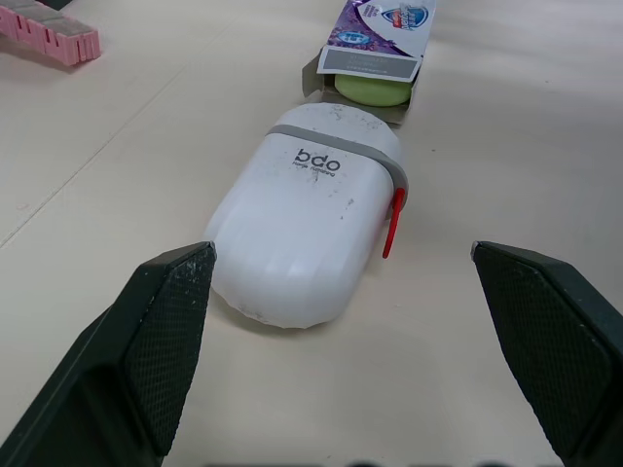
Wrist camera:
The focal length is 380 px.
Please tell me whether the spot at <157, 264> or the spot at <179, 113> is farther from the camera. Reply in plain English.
Probably the spot at <179, 113>.
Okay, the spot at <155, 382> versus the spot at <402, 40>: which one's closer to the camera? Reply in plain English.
The spot at <155, 382> is closer.
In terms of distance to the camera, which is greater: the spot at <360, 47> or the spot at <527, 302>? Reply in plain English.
It would be the spot at <360, 47>.
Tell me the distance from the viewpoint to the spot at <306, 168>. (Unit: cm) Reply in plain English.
I'd estimate 16.0 cm.
